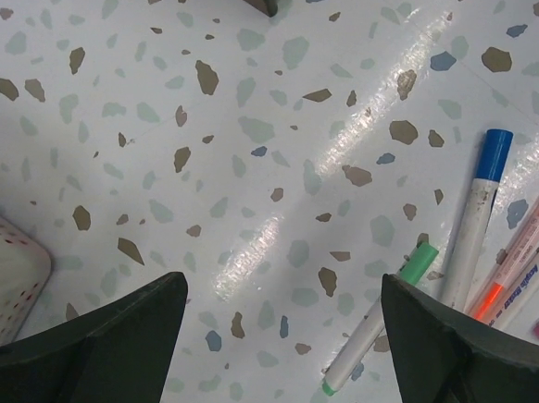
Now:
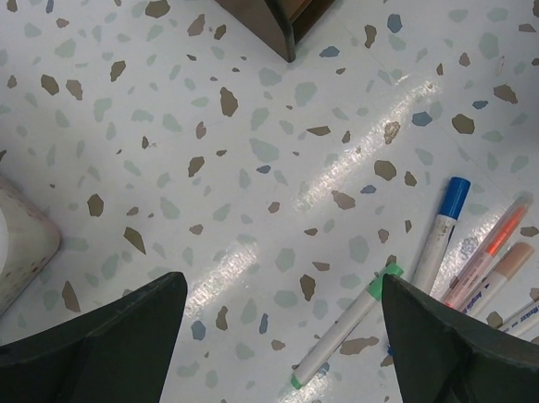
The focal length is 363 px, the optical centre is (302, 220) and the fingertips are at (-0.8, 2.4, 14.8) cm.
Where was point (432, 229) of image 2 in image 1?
[468, 197]
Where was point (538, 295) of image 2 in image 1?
out of view
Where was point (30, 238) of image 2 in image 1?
[12, 266]
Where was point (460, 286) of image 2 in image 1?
[510, 260]
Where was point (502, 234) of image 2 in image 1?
out of view
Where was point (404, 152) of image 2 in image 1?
[424, 107]
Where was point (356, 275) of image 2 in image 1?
[382, 262]
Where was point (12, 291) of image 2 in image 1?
[8, 324]
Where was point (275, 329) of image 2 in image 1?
[297, 331]
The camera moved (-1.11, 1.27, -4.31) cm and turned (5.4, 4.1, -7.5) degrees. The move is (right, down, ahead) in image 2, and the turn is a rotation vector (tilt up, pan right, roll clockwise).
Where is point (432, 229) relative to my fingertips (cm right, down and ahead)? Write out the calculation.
In image 1: (468, 197)
Lens distortion: small
Without the rotation = (468, 197) rotated by (-5.4, -4.1, 7.5) degrees = (437, 251)
Parallax in y = 251 - 229 = 22 px
Pixels from centre = 251 - 220 = 31 px
Depth = (focal length × move down - pixels from centre × move ahead) / parallax = (363 × 1.27 - 31 × (-4.31)) / 22 = (461.01 - (-133.61)) / 22 = 594.62 / 22 = 27.0 cm
Right of the camera = (x - centre x) × depth / focal length = (432 - 302) × 27.0 / 363 = 9.7 cm
Down from the camera = (y - centre y) × depth / focal length = (229 - 220) × 27.0 / 363 = 0.7 cm
From the fingertips = (right, down, depth) - fingertips = (9.7, 0.7, 27.0) - (-0.8, 2.4, 14.8) = (10.5, -1.7, 12.2) cm
Between the fingers? no
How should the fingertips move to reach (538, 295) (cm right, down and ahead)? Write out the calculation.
In image 1: out of view, so can't triangulate
Depth by eye ≈ 27.5 cm
Right of the camera ≈ 18.2 cm
Down from the camera ≈ 5.8 cm
From the fingertips = (right, down, depth) - fingertips = (18.2, 5.8, 27.5) - (-0.8, 2.4, 14.8) = (19.0, 3.4, 12.7) cm
Between the fingers? no
